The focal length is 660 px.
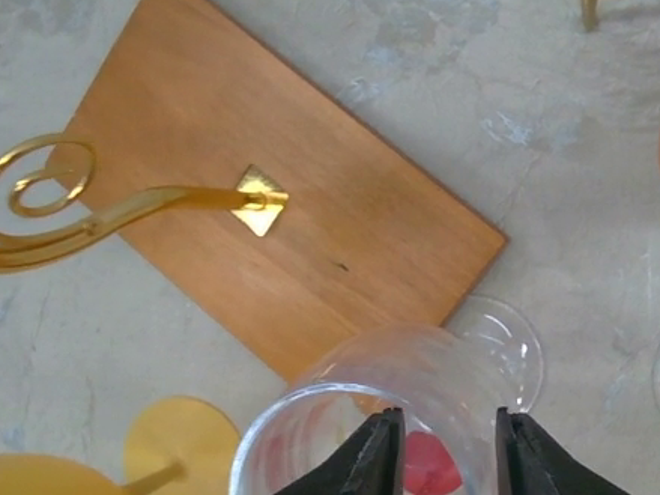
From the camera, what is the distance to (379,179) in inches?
11.85

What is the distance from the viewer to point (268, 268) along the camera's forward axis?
0.323m

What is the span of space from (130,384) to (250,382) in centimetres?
7.1

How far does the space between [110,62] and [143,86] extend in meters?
0.022

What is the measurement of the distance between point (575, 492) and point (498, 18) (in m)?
0.264

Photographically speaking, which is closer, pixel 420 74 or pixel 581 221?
pixel 581 221

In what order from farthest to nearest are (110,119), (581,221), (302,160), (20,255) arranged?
(110,119) → (302,160) → (581,221) → (20,255)

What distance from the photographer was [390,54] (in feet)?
1.059

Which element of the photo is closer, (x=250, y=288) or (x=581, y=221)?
(x=581, y=221)

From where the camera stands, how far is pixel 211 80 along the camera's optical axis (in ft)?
1.090

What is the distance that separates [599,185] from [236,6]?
7.96 inches

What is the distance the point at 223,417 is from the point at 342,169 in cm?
14.7

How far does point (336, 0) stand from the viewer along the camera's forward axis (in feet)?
1.093

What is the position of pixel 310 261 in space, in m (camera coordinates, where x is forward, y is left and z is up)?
(0.314, 0.008, -0.007)

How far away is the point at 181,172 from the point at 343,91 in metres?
0.088

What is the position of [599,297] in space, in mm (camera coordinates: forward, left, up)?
(285, -124, -22)

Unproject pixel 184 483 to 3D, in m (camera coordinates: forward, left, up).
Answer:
(0.359, 0.076, -0.126)

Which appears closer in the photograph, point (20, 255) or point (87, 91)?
point (20, 255)

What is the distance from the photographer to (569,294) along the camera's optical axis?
0.290 meters

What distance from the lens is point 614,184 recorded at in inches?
11.13

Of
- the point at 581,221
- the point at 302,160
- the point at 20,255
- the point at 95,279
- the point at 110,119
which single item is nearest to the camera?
the point at 20,255

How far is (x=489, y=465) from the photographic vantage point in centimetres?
13.8

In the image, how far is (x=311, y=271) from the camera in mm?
314
